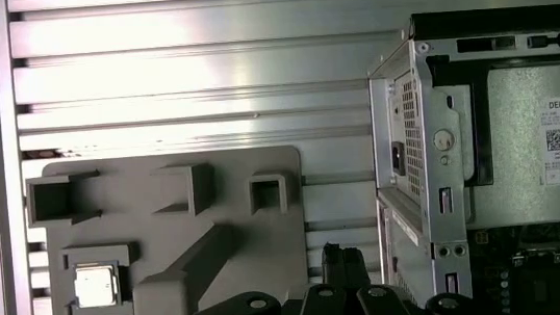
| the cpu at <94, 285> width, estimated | 34 mm |
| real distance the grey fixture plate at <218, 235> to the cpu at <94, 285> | 118 mm |
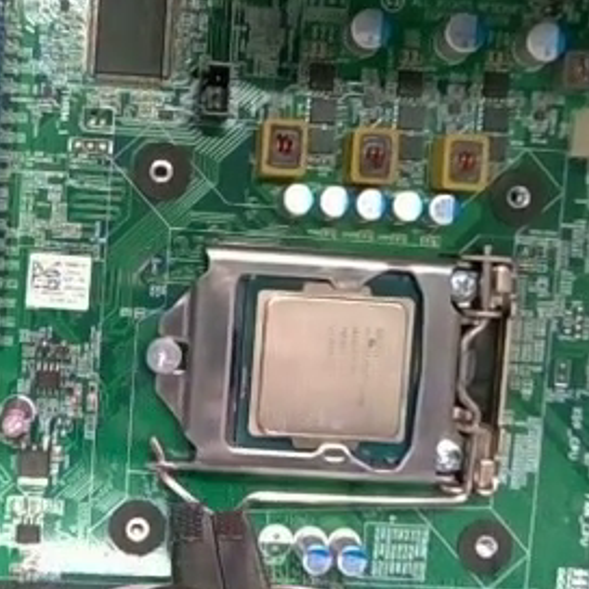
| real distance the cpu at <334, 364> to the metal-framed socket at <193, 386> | 29 mm |
